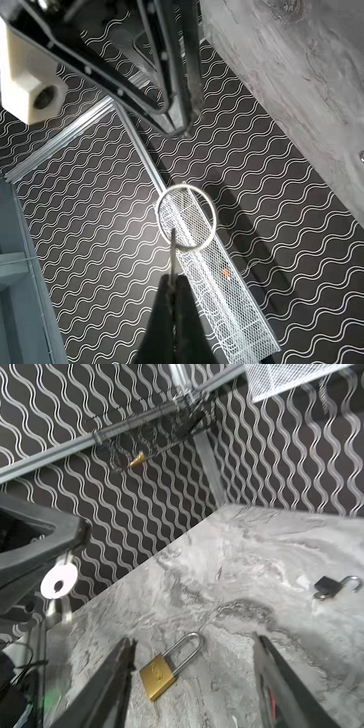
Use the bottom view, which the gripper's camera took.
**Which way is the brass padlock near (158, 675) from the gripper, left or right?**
left

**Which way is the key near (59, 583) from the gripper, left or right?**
left

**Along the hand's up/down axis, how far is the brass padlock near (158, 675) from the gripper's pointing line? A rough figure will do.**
down 28 centimeters

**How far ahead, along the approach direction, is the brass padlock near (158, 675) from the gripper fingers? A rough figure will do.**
15 centimeters

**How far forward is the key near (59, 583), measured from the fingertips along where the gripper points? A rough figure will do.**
3 centimeters

